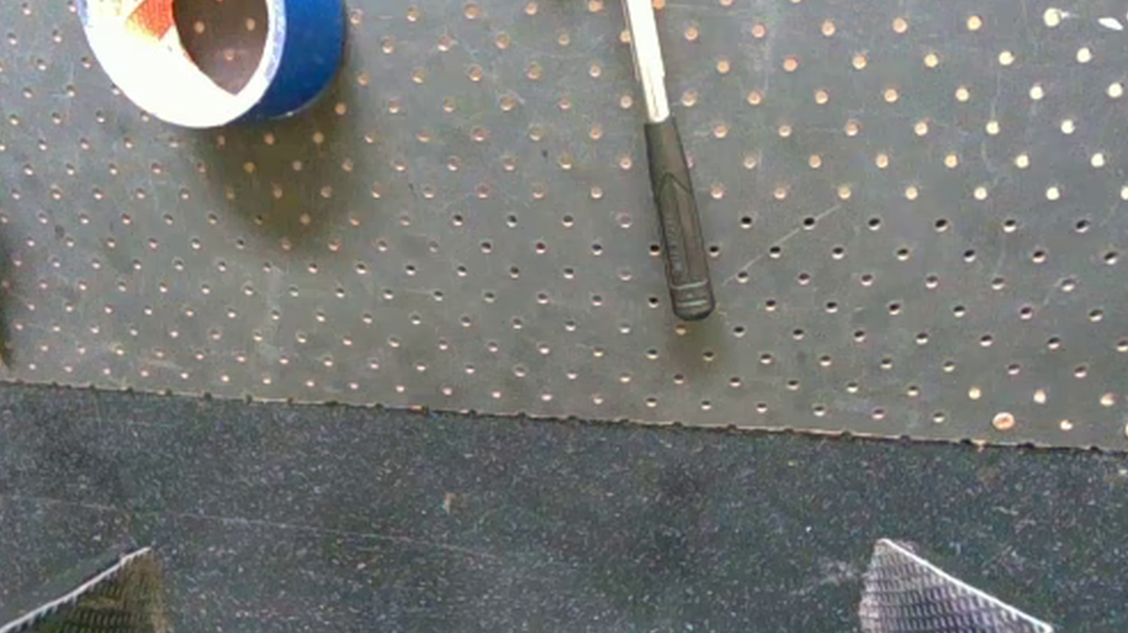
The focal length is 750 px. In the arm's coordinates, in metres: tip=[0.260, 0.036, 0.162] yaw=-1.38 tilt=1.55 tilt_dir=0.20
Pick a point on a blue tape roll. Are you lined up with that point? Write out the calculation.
Blue tape roll: pixel (209, 3)
Going straight down, the gripper lands: below the picture
Error right in the picture ≈ -0.140 m
Error up in the picture ≈ 0.285 m
Picture right, in the arm's axes = (cos(yaw), sin(yaw)) = (cos(-1.38), sin(-1.38)) = (0.190, -0.982)
Picture up, in the arm's axes = (-sin(yaw), cos(yaw)) = (0.982, 0.190)
Move = error right × picture right + error up × picture up = -0.140 × (0.190, -0.982) + 0.285 × (0.982, 0.190) = (0.253, 0.192) m
Goal = tip + move = (0.260, 0.036) + (0.253, 0.192) = (0.513, 0.228) m
Length of the move = √(0.253² + 0.192²) = 0.318 m
Lined up (within 0.02 m)? 0.318 ≥ 0.02, so no
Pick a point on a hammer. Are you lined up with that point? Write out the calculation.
Hammer: pixel (656, 124)
Going straight down, the gripper lands: below the picture
Error right in the picture ≈ 0.050 m
Error up in the picture ≈ 0.224 m
Picture right, in the arm's axes = (cos(yaw), sin(yaw)) = (cos(-1.38), sin(-1.38)) = (0.190, -0.982)
Picture up, in the arm's axes = (-sin(yaw), cos(yaw)) = (0.982, 0.190)
Move = error right × picture right + error up × picture up = 0.050 × (0.190, -0.982) + 0.224 × (0.982, 0.190) = (0.229, -0.007) m
Goal = tip + move = (0.260, 0.036) + (0.229, -0.007) = (0.489, 0.029) m
Length of the move = √(0.229² + (-0.007)²) = 0.229 m
Lined up (within 0.02 m)? 0.229 ≥ 0.02, so no
